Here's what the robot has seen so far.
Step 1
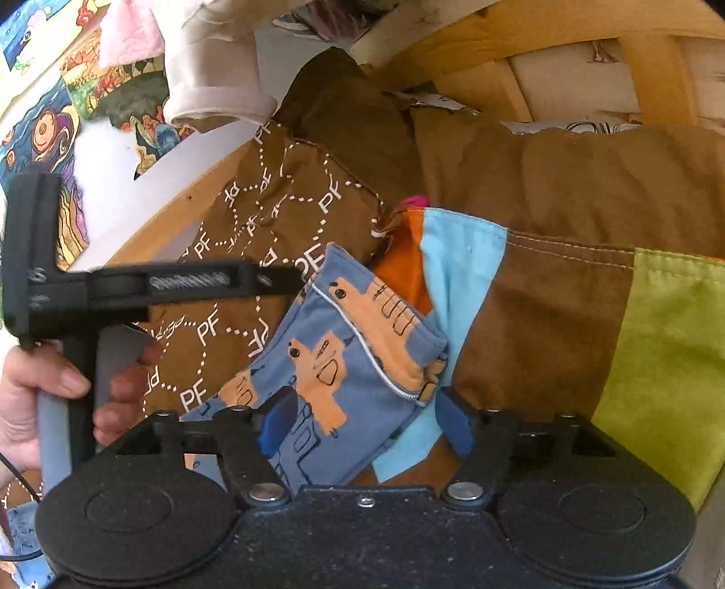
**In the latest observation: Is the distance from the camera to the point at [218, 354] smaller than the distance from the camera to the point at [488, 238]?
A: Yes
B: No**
B: No

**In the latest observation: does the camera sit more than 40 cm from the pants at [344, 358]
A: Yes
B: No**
B: No

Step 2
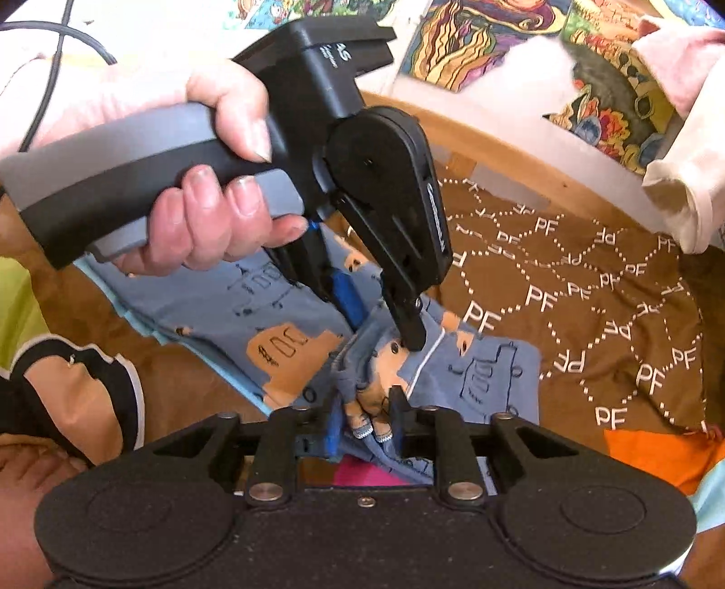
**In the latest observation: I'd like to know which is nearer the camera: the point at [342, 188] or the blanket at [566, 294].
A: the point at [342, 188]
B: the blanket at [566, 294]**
A: the point at [342, 188]

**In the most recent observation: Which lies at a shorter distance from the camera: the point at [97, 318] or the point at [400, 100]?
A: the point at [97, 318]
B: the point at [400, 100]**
A: the point at [97, 318]

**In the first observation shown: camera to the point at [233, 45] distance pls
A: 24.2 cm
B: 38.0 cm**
A: 24.2 cm

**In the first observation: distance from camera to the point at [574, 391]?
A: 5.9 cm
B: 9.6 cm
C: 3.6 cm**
B: 9.6 cm

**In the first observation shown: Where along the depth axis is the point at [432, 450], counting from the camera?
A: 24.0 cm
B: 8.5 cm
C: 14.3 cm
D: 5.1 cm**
C: 14.3 cm

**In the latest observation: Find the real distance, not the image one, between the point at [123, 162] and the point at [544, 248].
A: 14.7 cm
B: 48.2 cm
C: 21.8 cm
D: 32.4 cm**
B: 48.2 cm

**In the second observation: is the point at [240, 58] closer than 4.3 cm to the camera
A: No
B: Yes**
A: No

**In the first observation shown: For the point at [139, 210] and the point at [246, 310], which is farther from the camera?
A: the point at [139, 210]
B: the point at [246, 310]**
A: the point at [139, 210]

